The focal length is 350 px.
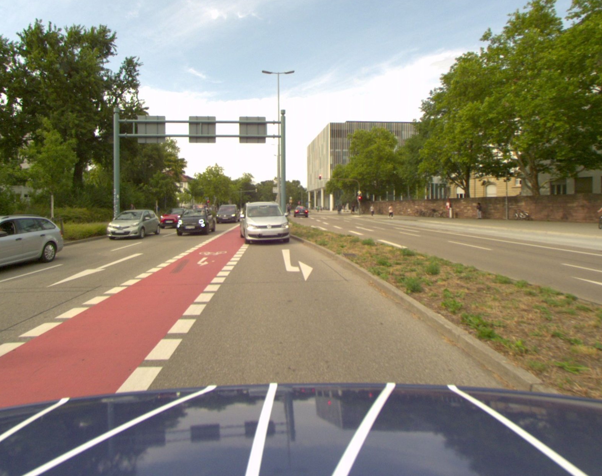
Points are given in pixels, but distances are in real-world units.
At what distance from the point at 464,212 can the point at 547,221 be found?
9320 millimetres

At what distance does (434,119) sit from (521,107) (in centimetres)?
1168

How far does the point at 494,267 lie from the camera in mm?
9636

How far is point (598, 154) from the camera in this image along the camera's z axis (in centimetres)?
3106

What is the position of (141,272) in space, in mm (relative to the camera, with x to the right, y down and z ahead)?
(-4277, 904, 8972)

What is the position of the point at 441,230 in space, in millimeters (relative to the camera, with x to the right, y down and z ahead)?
(10247, -680, 26766)

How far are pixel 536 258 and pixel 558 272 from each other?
288 centimetres

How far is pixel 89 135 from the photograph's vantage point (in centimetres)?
2622

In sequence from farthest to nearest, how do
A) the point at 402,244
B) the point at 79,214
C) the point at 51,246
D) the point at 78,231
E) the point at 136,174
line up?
1. the point at 136,174
2. the point at 79,214
3. the point at 78,231
4. the point at 402,244
5. the point at 51,246

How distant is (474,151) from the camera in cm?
3350

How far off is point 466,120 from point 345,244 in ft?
62.5

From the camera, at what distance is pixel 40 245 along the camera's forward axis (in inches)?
376

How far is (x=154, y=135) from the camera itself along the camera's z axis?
21.1 meters

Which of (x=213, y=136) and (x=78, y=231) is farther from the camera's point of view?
(x=213, y=136)

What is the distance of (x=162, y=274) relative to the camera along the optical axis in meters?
8.70

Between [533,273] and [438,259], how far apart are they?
7.67 feet

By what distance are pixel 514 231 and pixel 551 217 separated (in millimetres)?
9429

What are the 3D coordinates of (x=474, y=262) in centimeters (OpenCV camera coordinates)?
(492, 65, 1053)

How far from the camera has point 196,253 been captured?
1236cm

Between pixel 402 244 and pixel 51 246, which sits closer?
pixel 51 246

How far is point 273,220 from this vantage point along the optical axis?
14214 millimetres

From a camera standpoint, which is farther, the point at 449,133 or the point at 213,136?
the point at 449,133

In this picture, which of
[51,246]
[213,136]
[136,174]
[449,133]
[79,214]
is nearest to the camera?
[51,246]
